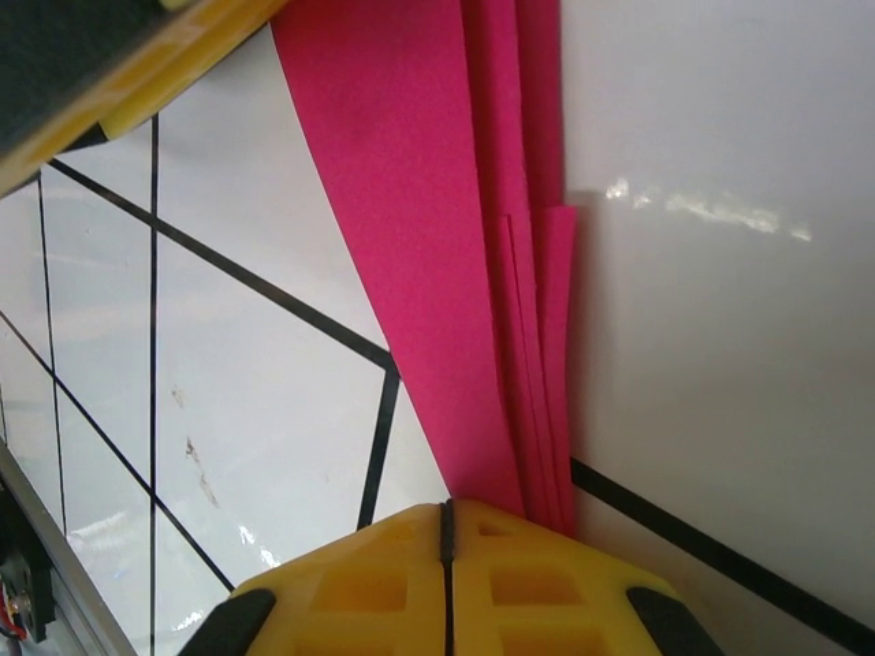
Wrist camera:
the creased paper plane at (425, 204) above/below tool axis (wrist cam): up: 0.053 meters
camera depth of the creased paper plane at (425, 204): 0.085 meters
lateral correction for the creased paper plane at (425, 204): left: 0.004 meters
